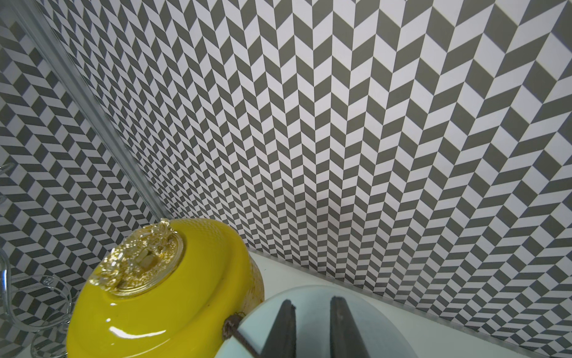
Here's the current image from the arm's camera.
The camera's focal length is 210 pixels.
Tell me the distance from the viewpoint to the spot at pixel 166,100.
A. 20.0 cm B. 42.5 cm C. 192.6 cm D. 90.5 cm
B
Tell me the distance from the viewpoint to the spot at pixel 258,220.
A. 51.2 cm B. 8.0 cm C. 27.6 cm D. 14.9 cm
A
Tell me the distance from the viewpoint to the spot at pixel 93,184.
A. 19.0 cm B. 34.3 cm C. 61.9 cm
C
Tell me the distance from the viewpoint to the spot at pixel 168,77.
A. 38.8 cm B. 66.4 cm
A
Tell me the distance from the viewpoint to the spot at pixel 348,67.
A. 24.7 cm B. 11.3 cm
A
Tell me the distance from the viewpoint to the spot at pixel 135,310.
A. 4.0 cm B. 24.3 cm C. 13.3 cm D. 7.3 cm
C
